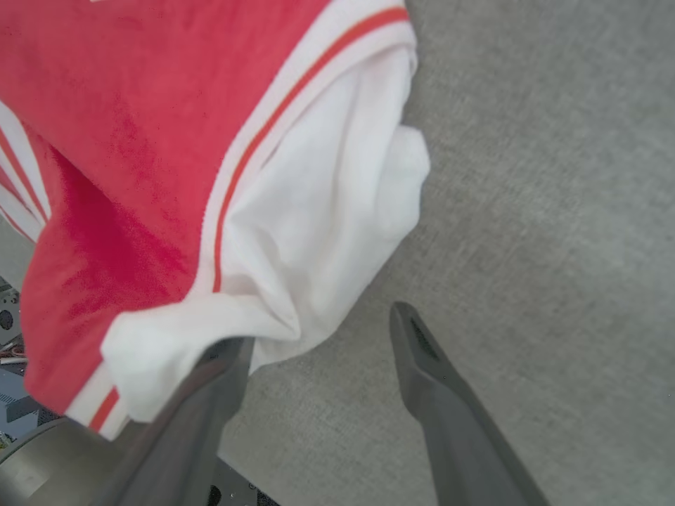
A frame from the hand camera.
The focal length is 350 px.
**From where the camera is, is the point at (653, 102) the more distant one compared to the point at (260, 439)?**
No.

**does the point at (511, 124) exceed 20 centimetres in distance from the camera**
No.

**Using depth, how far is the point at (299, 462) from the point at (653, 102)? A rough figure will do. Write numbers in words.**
Sixteen centimetres.

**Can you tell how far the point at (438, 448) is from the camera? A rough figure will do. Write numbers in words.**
Seven centimetres.

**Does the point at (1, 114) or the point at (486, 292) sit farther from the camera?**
The point at (1, 114).

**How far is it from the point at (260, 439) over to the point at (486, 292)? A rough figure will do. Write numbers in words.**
Ten centimetres.

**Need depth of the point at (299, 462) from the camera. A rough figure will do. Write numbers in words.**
Thirteen centimetres.

